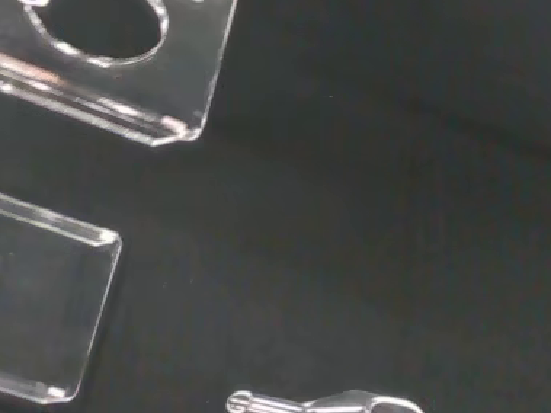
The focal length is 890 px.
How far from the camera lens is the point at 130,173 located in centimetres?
48.9

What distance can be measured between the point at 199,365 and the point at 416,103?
26.6 centimetres

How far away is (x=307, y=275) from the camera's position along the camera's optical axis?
49.6 centimetres

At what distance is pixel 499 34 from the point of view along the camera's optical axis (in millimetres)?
699

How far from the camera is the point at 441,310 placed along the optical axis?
0.519 meters

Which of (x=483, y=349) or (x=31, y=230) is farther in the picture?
(x=483, y=349)

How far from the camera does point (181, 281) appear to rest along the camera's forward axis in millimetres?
462

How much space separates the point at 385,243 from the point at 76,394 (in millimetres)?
212

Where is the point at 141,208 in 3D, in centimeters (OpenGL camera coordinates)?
(-7.3, -0.1, -47.9)

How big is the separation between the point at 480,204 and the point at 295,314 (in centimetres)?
16.9

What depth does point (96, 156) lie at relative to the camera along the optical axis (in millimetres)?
487

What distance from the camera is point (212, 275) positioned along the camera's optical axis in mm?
472

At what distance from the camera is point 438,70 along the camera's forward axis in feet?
2.115

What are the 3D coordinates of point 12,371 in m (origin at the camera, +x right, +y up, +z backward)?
(-0.120, -0.076, -0.399)

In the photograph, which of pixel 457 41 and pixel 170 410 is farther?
pixel 457 41

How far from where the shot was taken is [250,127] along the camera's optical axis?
1.785ft

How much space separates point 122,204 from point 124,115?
21.2 centimetres

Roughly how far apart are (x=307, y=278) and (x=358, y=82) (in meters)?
0.170

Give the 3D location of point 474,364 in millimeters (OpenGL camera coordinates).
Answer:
(110, -88, -506)

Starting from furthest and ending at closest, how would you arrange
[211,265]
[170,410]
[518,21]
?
[518,21] > [211,265] > [170,410]

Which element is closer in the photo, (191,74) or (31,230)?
(191,74)

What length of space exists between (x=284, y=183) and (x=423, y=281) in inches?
3.90

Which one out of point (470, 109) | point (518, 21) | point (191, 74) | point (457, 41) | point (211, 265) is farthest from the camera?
point (518, 21)
